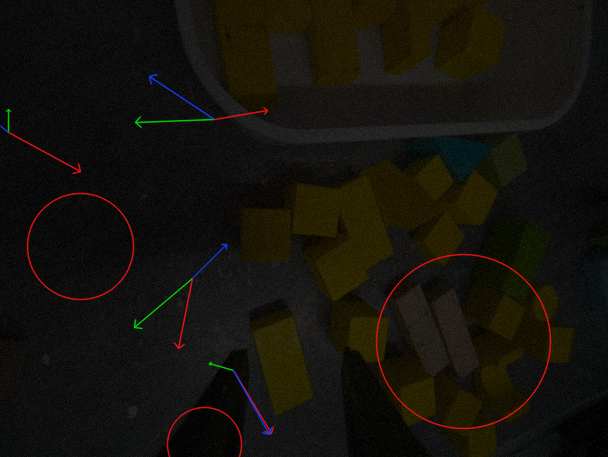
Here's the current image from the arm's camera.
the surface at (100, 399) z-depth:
15.5 centimeters
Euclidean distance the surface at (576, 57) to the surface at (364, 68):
13.2 centimeters
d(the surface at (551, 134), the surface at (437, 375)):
24.1 centimeters
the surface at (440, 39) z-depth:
20.2 centimeters
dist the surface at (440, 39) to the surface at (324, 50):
10.7 centimeters
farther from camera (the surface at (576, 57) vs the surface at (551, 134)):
the surface at (551, 134)
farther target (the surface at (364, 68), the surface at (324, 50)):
the surface at (364, 68)
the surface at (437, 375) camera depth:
22.6 centimeters
